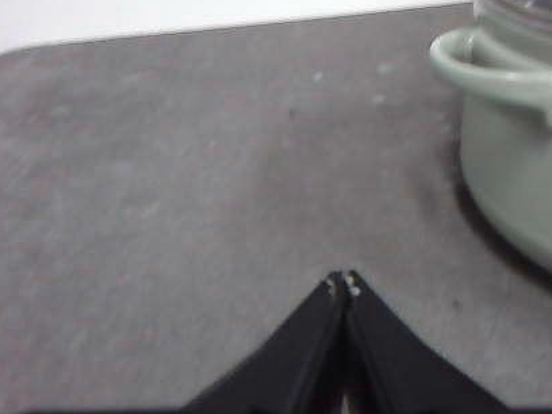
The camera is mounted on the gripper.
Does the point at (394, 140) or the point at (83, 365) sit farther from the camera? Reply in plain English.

Looks like the point at (394, 140).

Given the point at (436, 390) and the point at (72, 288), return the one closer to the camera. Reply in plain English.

The point at (436, 390) sits closer.

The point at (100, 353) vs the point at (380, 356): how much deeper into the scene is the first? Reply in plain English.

Estimated 221 mm.

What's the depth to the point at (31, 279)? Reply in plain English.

I'd say 373 mm.

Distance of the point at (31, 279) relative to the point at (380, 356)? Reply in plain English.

Close to 320 mm.

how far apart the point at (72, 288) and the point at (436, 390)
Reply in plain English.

307 mm or so.

